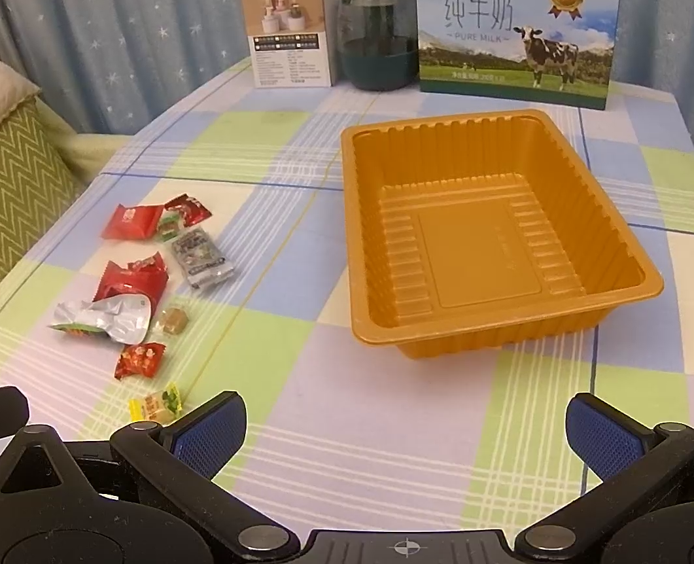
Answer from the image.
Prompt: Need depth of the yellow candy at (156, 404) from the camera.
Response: Maybe 34.2 cm.

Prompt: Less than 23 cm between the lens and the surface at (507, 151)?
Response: nope

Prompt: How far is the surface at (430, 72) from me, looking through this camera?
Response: It's 65.3 cm away.

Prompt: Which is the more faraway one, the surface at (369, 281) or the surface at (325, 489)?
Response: That's the surface at (369, 281).

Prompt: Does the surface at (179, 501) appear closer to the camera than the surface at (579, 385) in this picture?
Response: yep

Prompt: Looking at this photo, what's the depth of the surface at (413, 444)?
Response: Close to 30.9 cm.

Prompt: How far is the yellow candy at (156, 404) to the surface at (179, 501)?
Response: Around 30.6 cm.

